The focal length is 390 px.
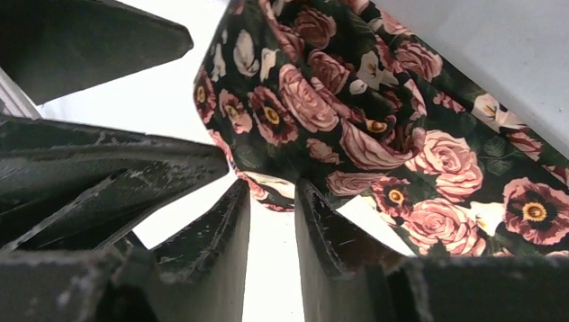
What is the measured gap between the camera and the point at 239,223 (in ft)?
0.385

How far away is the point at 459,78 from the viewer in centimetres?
13.8

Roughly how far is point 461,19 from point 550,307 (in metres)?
0.126

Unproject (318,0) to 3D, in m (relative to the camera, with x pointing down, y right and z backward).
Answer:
(-0.061, 0.013, -0.145)

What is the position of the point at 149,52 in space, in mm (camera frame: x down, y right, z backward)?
(-50, -62, -175)

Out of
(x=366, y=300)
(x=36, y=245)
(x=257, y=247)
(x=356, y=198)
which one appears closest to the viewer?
(x=366, y=300)

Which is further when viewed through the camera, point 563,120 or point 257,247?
point 257,247

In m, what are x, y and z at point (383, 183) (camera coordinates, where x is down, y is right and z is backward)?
(0.009, 0.043, -0.171)

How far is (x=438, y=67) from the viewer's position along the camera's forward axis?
140 mm

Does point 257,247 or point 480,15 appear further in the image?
point 257,247

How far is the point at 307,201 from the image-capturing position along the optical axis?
0.117 meters

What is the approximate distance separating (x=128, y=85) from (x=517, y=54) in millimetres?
247

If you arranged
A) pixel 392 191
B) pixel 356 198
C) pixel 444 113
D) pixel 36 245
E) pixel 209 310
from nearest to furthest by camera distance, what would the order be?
1. pixel 209 310
2. pixel 36 245
3. pixel 444 113
4. pixel 392 191
5. pixel 356 198

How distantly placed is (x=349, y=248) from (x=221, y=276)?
1.22 inches

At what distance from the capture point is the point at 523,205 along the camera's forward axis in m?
0.136

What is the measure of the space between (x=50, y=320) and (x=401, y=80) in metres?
0.129

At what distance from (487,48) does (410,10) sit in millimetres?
31

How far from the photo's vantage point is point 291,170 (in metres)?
0.143

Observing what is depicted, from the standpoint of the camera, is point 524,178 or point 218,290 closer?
point 218,290

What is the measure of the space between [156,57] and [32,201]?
90 millimetres

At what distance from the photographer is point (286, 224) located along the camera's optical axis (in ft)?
0.758

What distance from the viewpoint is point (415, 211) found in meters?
0.167

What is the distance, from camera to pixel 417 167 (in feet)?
0.514
